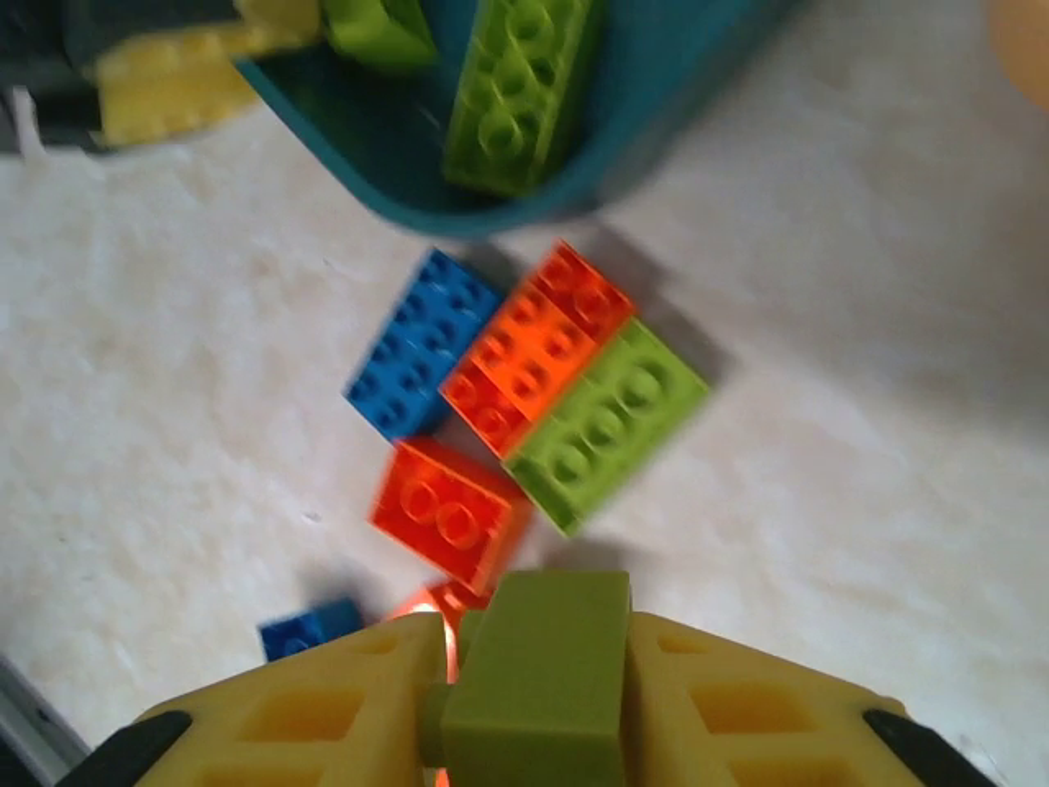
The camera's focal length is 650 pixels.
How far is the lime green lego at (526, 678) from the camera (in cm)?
7.5
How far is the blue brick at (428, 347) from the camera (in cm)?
22.1
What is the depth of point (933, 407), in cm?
16.8
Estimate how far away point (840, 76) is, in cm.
18.0
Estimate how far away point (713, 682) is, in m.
0.070
